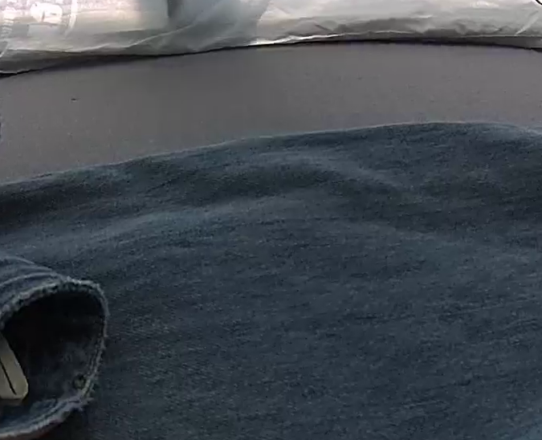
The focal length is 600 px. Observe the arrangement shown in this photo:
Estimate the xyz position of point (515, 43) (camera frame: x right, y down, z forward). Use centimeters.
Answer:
(22.0, -16.2, 48.8)

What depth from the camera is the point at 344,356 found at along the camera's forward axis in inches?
7.71

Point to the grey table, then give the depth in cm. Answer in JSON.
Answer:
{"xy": [332, 80], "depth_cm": 41.1}

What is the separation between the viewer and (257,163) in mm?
267

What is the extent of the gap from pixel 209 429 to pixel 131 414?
0.084 feet

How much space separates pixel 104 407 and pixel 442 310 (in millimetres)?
125

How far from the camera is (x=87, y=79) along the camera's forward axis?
43.2cm

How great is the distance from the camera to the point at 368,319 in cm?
21.0

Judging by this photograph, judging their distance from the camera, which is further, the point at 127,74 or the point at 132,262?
the point at 127,74

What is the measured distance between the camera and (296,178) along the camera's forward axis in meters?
0.26

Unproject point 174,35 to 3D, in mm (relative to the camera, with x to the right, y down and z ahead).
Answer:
(-73, -150, 462)

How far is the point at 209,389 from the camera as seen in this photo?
0.18 meters

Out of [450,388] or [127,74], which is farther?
[127,74]

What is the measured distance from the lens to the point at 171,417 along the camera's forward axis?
0.18 meters

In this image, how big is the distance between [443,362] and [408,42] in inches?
13.90

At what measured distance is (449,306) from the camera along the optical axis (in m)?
0.21

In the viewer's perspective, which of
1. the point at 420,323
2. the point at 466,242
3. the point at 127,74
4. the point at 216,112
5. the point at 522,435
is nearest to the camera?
the point at 522,435

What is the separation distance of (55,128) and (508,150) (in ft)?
0.88
